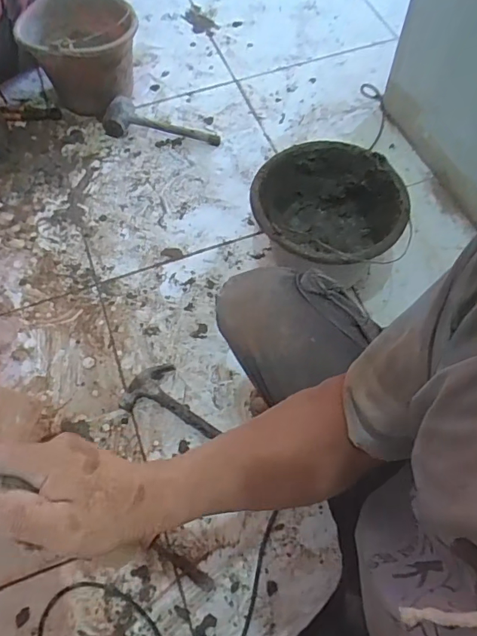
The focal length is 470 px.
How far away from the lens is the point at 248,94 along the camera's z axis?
4.051ft

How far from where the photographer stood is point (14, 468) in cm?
29.2

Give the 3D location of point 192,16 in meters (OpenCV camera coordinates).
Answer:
(-0.139, -0.905, 1.419)

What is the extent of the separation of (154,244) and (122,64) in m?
0.472

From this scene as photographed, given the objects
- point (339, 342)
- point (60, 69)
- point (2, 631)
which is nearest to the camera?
point (339, 342)

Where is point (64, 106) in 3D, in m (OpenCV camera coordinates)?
(-0.467, -0.570, 1.271)

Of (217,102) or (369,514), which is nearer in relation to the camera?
(369,514)

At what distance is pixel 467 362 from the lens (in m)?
0.262

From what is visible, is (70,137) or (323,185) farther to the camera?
(70,137)

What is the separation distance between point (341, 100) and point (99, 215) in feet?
2.305

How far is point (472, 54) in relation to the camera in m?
0.983

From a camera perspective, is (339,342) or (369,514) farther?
(339,342)

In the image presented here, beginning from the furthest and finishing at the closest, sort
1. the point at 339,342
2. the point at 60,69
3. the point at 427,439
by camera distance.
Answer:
the point at 60,69, the point at 339,342, the point at 427,439

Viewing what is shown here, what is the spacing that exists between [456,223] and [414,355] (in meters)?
0.844

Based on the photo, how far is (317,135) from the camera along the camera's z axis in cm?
118.8

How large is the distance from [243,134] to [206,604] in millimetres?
1015

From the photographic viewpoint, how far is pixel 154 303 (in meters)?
0.984

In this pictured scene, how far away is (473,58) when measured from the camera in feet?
3.243

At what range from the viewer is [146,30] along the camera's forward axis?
54.38 inches

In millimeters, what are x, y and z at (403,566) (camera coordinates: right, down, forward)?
(125, 187, 356)

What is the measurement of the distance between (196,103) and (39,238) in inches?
21.16

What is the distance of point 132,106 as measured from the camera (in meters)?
1.231

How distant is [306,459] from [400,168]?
0.992m
